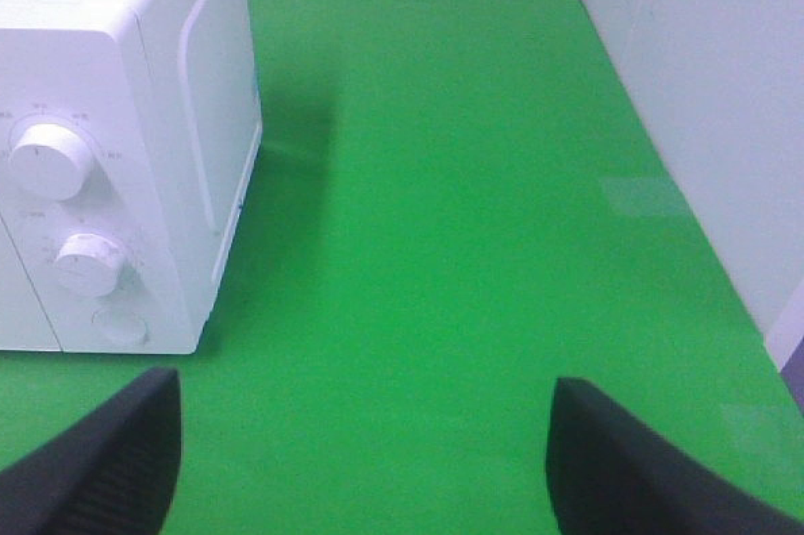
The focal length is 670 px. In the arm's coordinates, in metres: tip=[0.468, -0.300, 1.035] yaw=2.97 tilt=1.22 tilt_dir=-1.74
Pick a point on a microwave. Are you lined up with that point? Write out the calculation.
Microwave: pixel (99, 103)
Going straight down, the gripper lands: below the picture
Error right in the picture ≈ -0.128 m
Error up in the picture ≈ 0.228 m
Picture right, in the arm's axes = (cos(yaw), sin(yaw)) = (cos(2.97), sin(2.97)) = (-0.985, 0.171)
Picture up, in the arm's axes = (-sin(yaw), cos(yaw)) = (-0.171, -0.985)
Move = error right * picture right + error up * picture up = -0.128 * (-0.985, 0.171) + 0.228 * (-0.171, -0.985) = (0.087, -0.246) m
Target = tip + move = (0.468, -0.300) + (0.087, -0.246) = (0.555, -0.546) m
Length of the move = sqrt(0.087^2 + (-0.246)^2) = 0.261 m
Lined up (within 0.02 m)? 0.261 >= 0.02, so no
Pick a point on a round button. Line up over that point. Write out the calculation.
Round button: pixel (52, 161)
Going straight down, the gripper lands: below the picture
Error right in the picture ≈ -0.153 m
Error up in the picture ≈ 0.214 m
Picture right, in the arm's axes = (cos(yaw), sin(yaw)) = (cos(2.97), sin(2.97)) = (-0.985, 0.171)
Picture up, in the arm's axes = (-sin(yaw), cos(yaw)) = (-0.171, -0.985)
Move = error right * picture right + error up * picture up = -0.153 * (-0.985, 0.171) + 0.214 * (-0.171, -0.985) = (0.114, -0.237) m
Target = tip + move = (0.468, -0.300) + (0.114, -0.237) = (0.582, -0.537) m
Length of the move = sqrt(0.114^2 + (-0.237)^2) = 0.263 m
Lined up already (within 0.02 m)? 0.263 >= 0.02, so no
